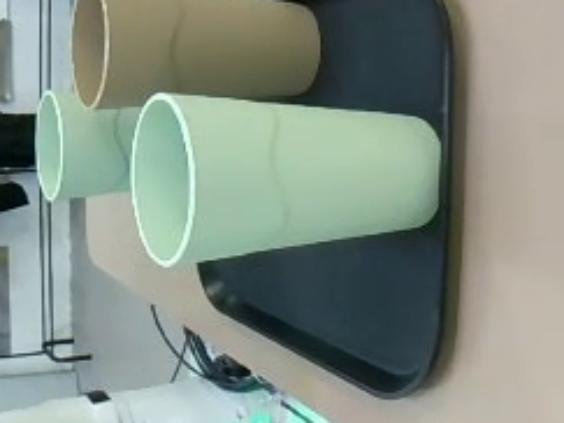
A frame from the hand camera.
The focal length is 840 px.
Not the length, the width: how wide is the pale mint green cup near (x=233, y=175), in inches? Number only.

2.8

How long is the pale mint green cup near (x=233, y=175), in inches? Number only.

6.7

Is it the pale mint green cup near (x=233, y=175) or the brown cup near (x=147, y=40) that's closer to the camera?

pale mint green cup

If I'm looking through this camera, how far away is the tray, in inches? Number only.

21.4

